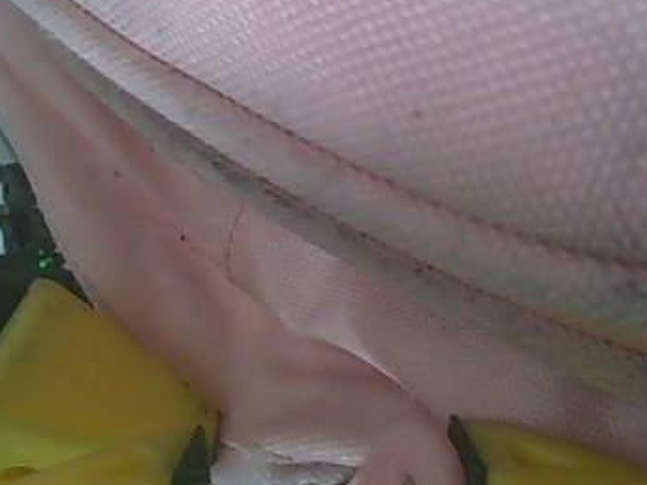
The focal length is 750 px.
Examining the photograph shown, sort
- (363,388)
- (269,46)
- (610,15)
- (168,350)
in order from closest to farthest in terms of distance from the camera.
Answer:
(610,15) → (269,46) → (363,388) → (168,350)

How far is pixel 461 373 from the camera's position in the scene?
88 mm

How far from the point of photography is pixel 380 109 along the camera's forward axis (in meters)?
0.066

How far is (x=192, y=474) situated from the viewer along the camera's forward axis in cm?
8.4

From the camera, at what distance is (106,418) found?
0.368ft

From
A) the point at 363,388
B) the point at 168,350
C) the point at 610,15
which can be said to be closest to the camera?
the point at 610,15

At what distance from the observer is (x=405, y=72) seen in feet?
0.207

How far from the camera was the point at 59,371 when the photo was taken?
0.114m

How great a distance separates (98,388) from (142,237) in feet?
0.086

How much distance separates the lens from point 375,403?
99 millimetres

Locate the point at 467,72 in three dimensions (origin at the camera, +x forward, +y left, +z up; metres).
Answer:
(0.059, -0.012, 0.014)

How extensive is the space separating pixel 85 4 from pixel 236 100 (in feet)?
0.085

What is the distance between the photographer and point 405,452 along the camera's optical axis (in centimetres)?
9.1

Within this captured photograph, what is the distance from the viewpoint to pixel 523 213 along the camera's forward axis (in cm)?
6.1

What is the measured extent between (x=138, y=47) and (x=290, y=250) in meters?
0.034

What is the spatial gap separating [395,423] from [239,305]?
34 mm

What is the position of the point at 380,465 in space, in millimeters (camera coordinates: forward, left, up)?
(93, -7, -27)

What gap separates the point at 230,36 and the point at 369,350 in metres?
0.044

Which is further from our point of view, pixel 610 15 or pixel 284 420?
pixel 284 420

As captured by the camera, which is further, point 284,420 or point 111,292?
point 111,292

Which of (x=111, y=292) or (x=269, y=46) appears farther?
(x=111, y=292)

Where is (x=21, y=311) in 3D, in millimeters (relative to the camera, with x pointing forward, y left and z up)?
(121, 49, -11)

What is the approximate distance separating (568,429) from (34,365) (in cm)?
7.6
